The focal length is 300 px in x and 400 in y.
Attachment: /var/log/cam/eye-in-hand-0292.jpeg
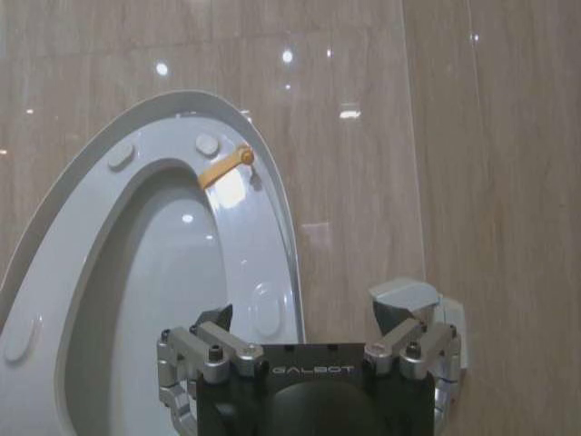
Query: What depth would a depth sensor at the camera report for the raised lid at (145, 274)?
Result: 42.0 cm
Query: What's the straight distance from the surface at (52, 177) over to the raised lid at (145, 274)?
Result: 40.8 cm
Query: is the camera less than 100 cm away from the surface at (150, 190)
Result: yes
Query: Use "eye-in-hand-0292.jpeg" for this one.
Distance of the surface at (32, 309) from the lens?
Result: 35.0 cm
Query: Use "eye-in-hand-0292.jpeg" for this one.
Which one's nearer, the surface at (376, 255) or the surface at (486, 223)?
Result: the surface at (486, 223)
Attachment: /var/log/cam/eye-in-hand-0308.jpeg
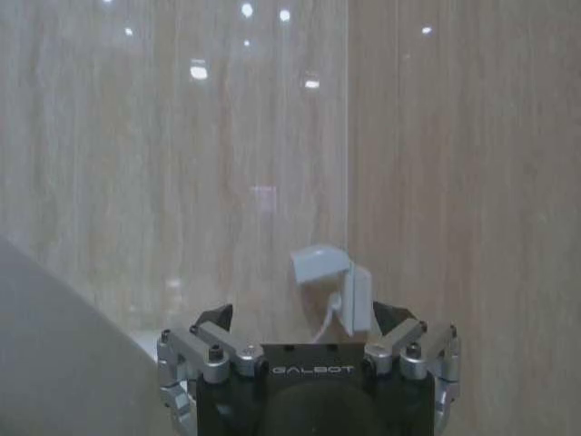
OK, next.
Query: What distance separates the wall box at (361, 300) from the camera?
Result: 54.1 cm
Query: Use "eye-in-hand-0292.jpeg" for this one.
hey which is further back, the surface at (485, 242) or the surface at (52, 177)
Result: the surface at (52, 177)
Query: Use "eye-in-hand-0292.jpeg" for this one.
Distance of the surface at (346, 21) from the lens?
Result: 66.2 cm
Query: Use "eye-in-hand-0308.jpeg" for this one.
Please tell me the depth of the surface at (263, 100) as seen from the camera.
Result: 61.3 cm
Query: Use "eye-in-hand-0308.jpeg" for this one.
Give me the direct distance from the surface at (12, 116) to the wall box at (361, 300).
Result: 70.7 cm
